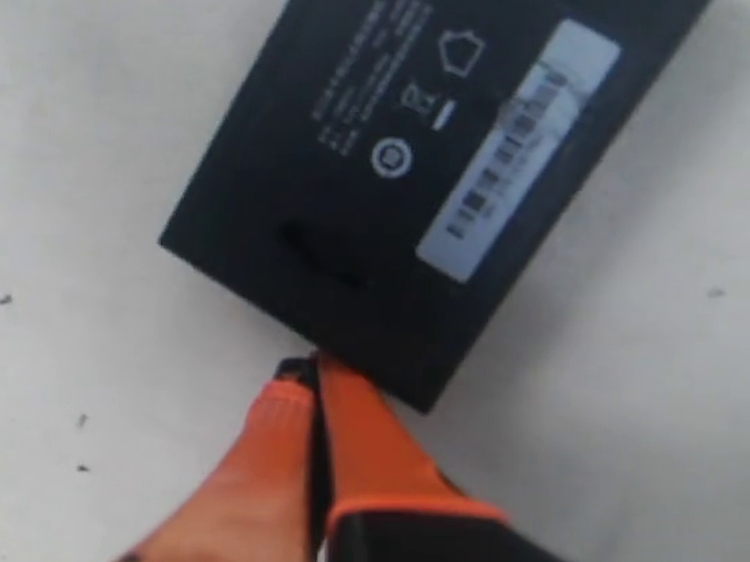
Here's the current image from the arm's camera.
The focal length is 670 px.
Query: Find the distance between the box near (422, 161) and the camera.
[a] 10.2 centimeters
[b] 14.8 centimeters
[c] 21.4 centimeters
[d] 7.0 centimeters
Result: [a] 10.2 centimeters
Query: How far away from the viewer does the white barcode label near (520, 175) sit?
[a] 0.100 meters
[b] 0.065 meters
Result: [a] 0.100 meters
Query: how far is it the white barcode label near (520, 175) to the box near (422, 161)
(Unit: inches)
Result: 0.6 inches
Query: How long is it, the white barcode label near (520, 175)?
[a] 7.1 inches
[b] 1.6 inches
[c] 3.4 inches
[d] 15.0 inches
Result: [b] 1.6 inches
